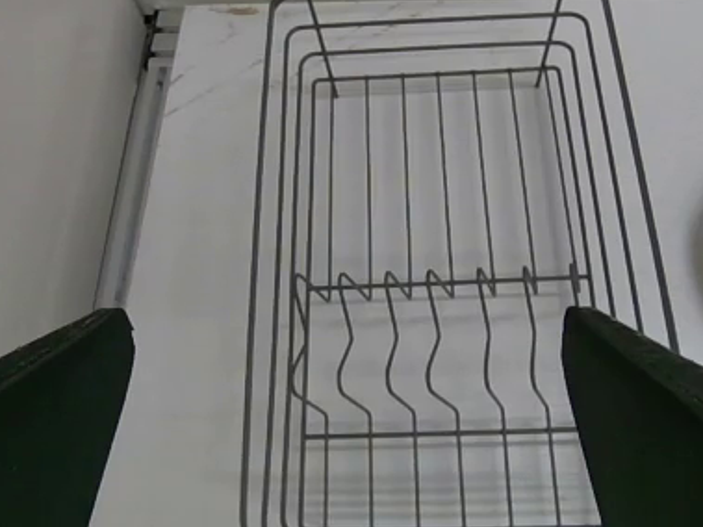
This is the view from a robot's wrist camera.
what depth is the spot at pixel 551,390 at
Roughly 0.512 meters.
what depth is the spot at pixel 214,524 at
Roughly 0.499 meters.
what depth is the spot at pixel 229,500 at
Roughly 0.505 meters.
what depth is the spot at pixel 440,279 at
Roughly 0.552 meters.
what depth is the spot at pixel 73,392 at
Roughly 0.125 meters.
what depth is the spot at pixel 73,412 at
Roughly 0.125 meters.
